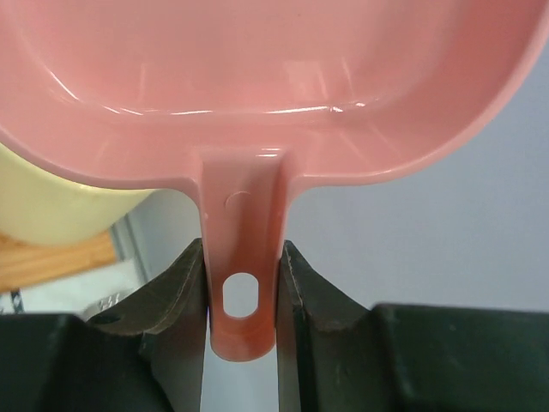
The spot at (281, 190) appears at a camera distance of 10 cm.
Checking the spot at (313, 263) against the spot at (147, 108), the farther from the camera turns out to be the spot at (313, 263).
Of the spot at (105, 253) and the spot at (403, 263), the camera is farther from the spot at (105, 253).
